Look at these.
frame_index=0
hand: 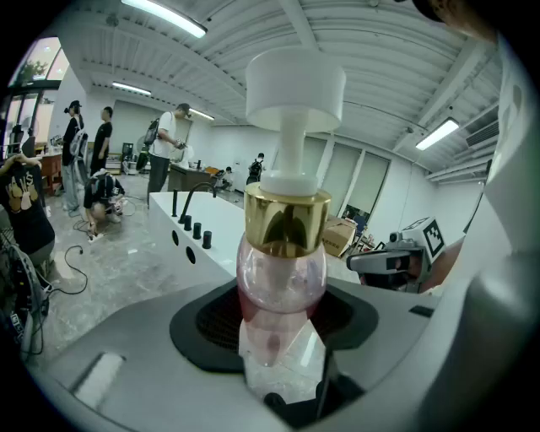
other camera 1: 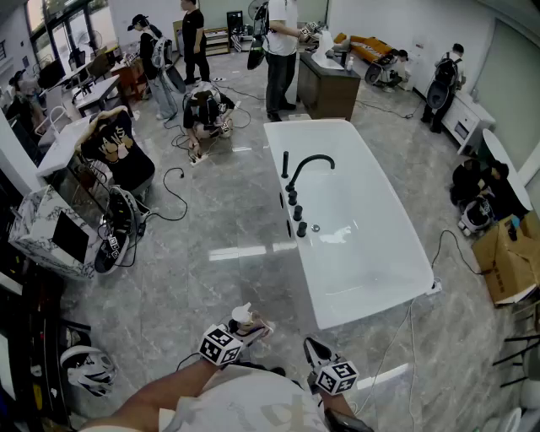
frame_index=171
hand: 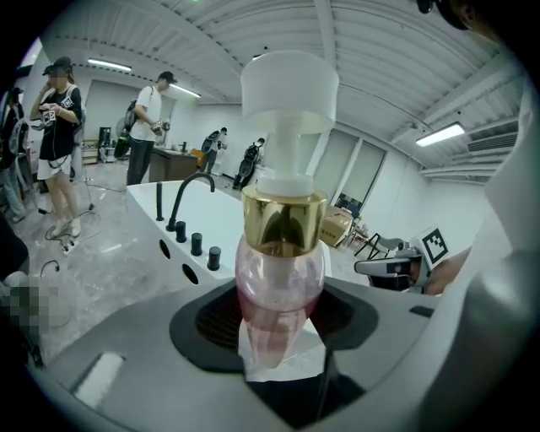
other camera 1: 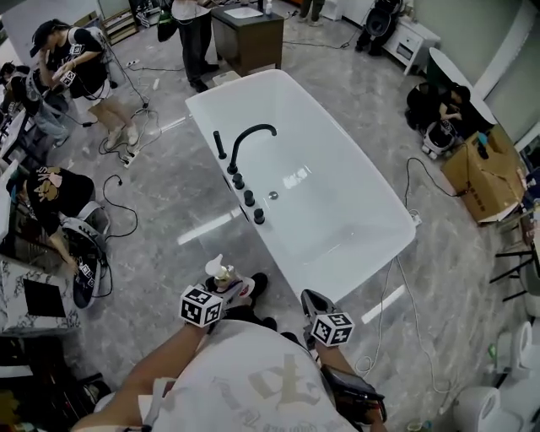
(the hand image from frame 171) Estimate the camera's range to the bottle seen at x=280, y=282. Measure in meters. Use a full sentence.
The z-distance from the camera to the bottle seen at x=280, y=282 is 0.059 m.
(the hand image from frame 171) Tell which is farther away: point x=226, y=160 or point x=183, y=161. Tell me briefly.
For point x=226, y=160 versus point x=183, y=161, the deeper object is point x=226, y=160.
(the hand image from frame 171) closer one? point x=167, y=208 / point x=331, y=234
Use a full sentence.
From the camera's viewpoint, the closer of point x=167, y=208 and point x=331, y=234 is point x=167, y=208.
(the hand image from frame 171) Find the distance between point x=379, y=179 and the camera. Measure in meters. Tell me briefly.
The camera is separated from point x=379, y=179 by 2.752 m.
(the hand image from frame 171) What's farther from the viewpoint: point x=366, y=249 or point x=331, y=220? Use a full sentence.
Of point x=366, y=249 and point x=331, y=220, the camera is farther from point x=366, y=249.
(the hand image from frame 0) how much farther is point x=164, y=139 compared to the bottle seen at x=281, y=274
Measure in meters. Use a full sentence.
The camera's distance to point x=164, y=139 is greater than its distance to the bottle seen at x=281, y=274 by 1.275 m.
